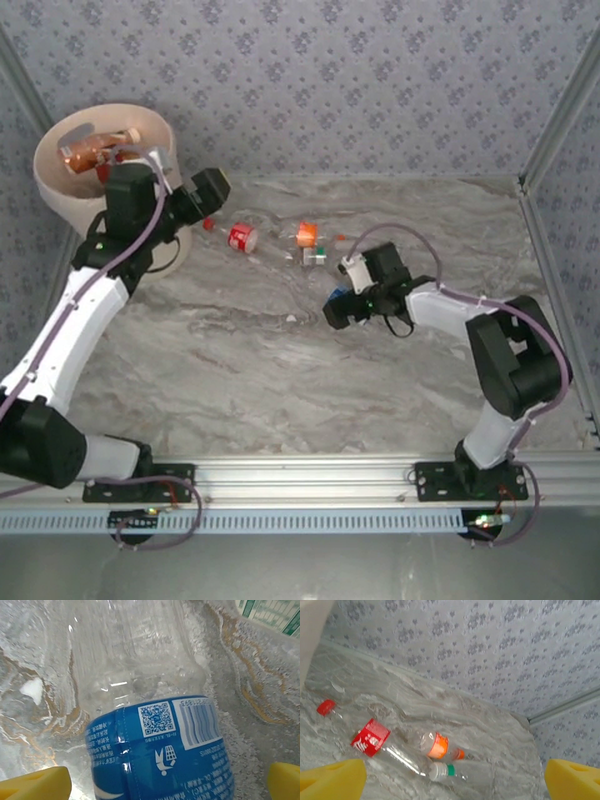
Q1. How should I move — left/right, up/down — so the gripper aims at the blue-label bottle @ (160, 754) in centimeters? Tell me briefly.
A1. 0.3 cm left and 2.5 cm up in the gripper frame.

